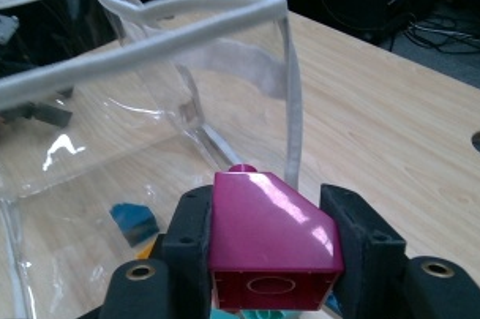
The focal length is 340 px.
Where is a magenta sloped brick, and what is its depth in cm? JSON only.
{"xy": [267, 236], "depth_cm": 9.1}
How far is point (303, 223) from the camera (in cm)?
9.4
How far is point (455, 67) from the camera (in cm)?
152.9
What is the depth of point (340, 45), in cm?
52.7
